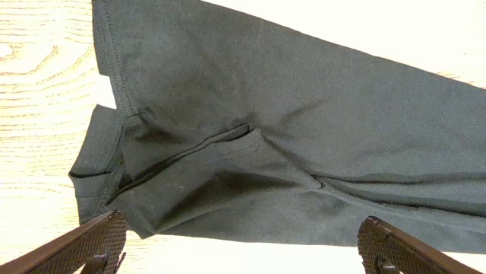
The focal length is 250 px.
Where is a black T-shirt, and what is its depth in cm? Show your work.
Pixel: (277, 135)
Edges: (276, 242), (286, 28)
Span in pixels = √((286 − 276)² + (242 − 28)²) = 214 px
Real span ≈ 21.7 cm
Distance from the camera = focal length × real span / span in pixels = 250 × 21.7 / 214 = 25.4 cm
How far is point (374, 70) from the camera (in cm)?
24.0
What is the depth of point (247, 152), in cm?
24.8
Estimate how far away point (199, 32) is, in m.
0.23
